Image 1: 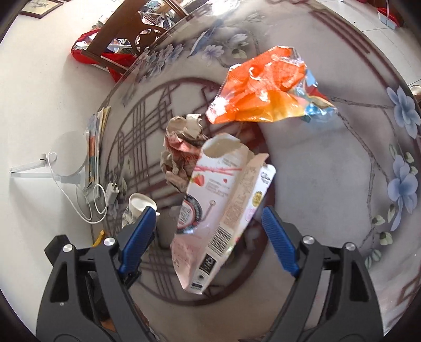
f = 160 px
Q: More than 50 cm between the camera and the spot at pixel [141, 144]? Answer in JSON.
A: {"estimate": false}
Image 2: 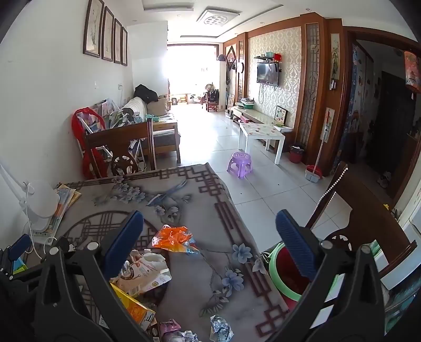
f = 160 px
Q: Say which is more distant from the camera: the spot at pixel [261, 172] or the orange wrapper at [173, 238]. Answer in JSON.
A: {"estimate": "spot at pixel [261, 172]"}
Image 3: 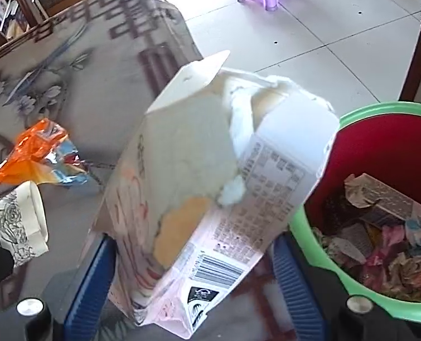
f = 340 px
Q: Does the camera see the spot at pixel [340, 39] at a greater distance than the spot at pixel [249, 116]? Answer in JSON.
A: {"estimate": true}
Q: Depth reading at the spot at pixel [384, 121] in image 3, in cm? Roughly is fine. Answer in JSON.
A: {"estimate_cm": 37}
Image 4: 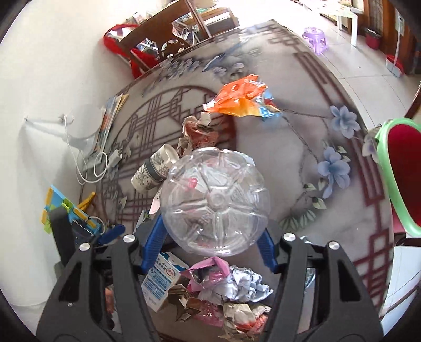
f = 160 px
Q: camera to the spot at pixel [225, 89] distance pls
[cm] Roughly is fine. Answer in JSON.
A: {"estimate_cm": 27}
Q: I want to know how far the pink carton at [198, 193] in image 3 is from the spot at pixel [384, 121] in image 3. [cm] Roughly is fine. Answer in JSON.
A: {"estimate_cm": 35}
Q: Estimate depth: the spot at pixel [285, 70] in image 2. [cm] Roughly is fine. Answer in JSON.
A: {"estimate_cm": 227}
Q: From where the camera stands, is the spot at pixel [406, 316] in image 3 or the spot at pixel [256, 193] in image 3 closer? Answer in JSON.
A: {"estimate": "spot at pixel [256, 193] in image 3"}
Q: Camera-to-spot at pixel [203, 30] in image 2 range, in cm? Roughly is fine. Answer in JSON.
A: {"estimate_cm": 309}
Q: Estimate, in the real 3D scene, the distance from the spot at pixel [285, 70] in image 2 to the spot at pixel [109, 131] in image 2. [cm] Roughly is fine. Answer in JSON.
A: {"estimate_cm": 284}
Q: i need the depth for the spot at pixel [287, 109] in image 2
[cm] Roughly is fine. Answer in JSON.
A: {"estimate_cm": 249}
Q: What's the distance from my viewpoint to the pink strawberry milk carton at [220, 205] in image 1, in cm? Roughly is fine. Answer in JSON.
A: {"estimate_cm": 15}
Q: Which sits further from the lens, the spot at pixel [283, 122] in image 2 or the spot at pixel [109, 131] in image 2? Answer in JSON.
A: {"estimate": "spot at pixel [283, 122] in image 2"}
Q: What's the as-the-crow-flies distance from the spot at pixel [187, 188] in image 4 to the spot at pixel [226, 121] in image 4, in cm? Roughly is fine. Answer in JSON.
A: {"estimate_cm": 23}
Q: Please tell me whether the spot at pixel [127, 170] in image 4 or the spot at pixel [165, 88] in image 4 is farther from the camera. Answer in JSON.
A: {"estimate": "spot at pixel [165, 88] in image 4"}
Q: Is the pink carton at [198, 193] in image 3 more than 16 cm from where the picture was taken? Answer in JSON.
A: {"estimate": false}
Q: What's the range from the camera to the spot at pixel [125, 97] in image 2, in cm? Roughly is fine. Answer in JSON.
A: {"estimate_cm": 244}
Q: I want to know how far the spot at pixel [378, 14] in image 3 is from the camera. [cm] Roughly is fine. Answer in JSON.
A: {"estimate_cm": 149}
